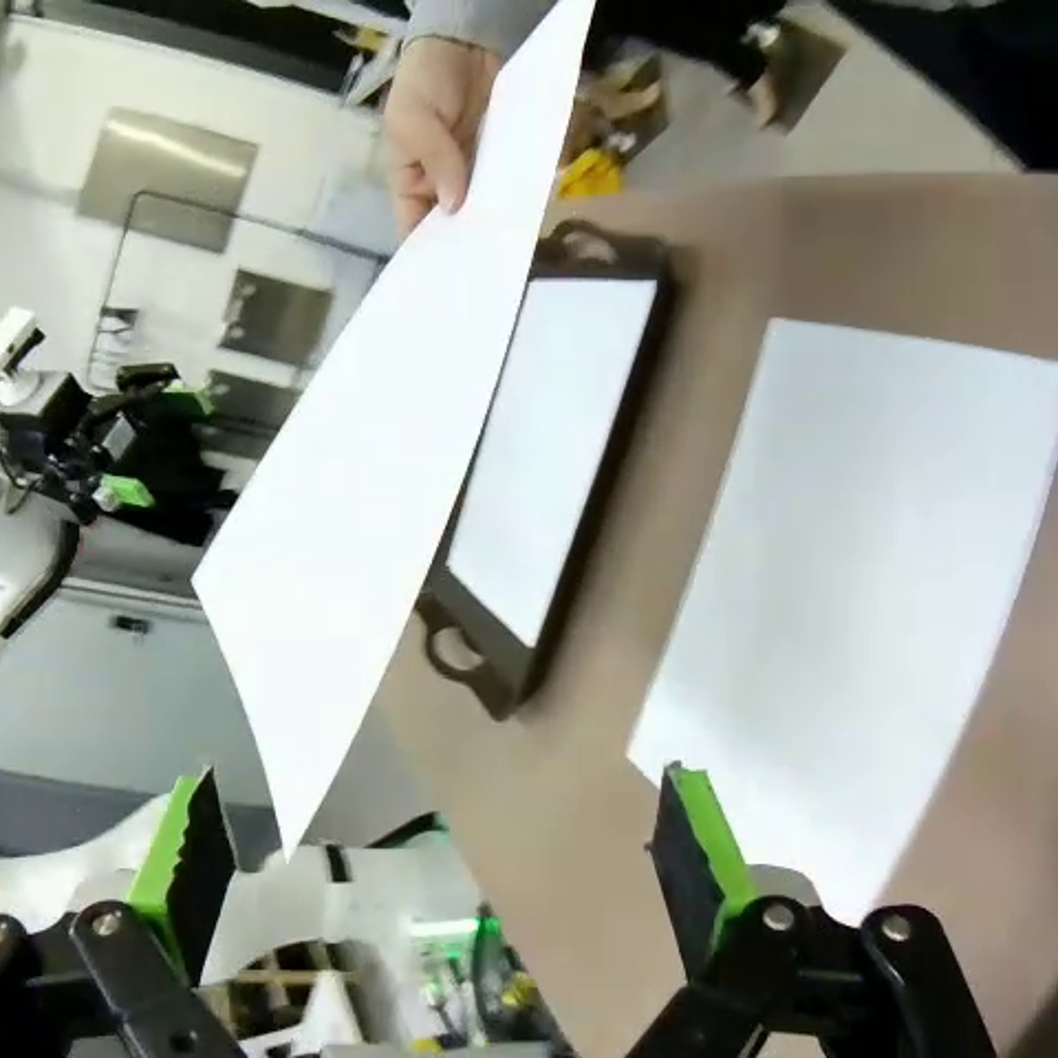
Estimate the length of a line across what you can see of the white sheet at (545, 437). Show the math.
True span ≈ 30.1 cm
Opposite edges: (491, 614), (594, 281)
Span in the image = √((594 - 491)² + (614 - 281)²) = 349 px
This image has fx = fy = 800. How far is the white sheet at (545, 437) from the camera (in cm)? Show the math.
Distance from the camera = focal length · true span / span in the image = 800 · 30.1 / 349 = 69.0 cm
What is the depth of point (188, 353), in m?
3.73
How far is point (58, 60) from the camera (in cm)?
318.0
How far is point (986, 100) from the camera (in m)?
0.40
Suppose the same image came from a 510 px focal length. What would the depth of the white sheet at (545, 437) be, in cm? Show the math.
Distance from the camera = focal length · true span / span in the image = 510 · 30.1 / 349 = 44.0 cm
